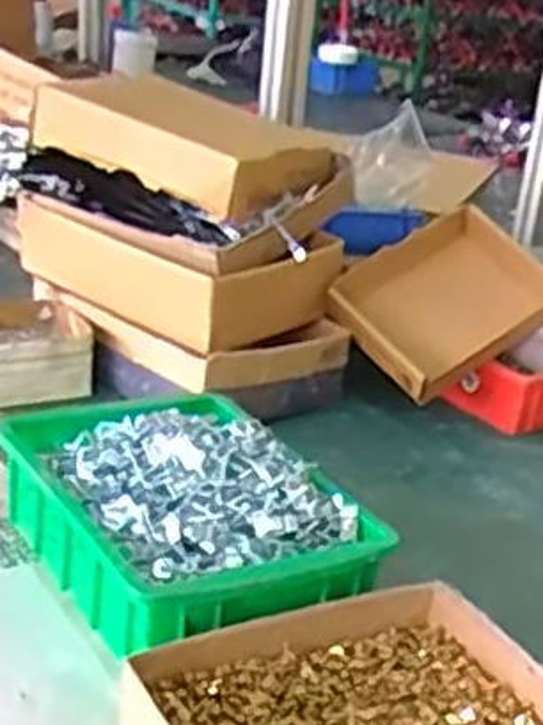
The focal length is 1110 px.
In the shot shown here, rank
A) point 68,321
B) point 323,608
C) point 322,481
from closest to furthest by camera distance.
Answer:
point 323,608, point 322,481, point 68,321

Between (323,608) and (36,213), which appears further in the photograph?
(36,213)

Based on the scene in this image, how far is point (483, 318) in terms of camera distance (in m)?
1.118

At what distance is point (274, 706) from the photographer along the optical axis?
0.589 m

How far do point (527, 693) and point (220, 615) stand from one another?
6.95 inches

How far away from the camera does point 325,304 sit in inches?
40.74

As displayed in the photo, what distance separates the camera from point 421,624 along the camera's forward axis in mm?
662

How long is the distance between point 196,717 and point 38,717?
89 millimetres

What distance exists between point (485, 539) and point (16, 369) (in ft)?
1.386

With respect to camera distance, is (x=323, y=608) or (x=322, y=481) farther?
(x=322, y=481)

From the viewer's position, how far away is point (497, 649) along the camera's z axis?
0.618 m

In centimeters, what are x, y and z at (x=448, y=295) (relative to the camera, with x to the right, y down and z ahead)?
(17.4, -6.6, 110.3)

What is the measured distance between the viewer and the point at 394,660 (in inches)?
25.28

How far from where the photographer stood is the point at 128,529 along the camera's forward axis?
25.61 inches

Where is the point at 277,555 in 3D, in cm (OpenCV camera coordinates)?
(0.4, 11.6, 66.0)

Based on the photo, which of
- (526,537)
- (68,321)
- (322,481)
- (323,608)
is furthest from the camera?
(68,321)

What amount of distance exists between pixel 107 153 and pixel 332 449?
330 mm

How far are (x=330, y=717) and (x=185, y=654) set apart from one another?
8.6cm

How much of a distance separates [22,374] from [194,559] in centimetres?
37.4

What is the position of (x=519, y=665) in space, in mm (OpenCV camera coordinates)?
(139, 170, 605)

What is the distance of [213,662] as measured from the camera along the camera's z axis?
0.594 m

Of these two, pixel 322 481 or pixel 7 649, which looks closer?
pixel 7 649

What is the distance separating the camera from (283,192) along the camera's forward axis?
987 millimetres
